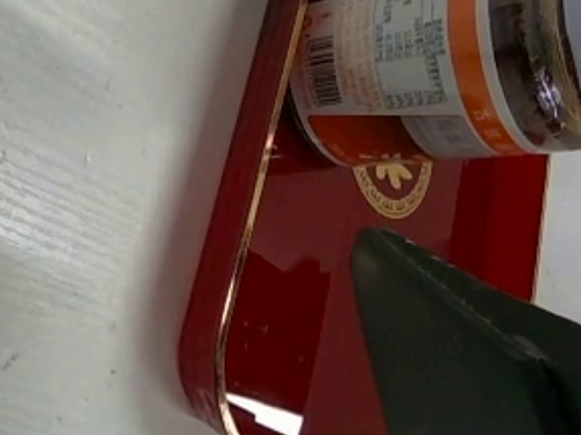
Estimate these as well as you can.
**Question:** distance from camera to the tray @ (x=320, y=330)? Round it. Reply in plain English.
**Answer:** Seen from the camera, the tray @ (x=320, y=330) lies at a depth of 25cm.

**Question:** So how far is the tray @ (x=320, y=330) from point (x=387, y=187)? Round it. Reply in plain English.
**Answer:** The real-world distance between the tray @ (x=320, y=330) and point (x=387, y=187) is approximately 6cm.

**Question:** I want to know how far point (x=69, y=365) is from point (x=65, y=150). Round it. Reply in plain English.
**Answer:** The real-world distance between point (x=69, y=365) and point (x=65, y=150) is approximately 5cm.

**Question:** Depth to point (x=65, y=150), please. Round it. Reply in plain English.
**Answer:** Relative to the camera, point (x=65, y=150) sits at a depth of 18cm.

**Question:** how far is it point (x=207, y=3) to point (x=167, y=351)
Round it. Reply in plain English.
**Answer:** The straight-line distance between point (x=207, y=3) and point (x=167, y=351) is 10cm.

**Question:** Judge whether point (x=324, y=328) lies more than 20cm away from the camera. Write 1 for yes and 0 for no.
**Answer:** 1

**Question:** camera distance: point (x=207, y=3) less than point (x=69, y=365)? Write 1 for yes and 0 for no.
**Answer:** 0

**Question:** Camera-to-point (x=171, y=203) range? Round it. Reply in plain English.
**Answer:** Point (x=171, y=203) lies at roughly 21cm from the camera.

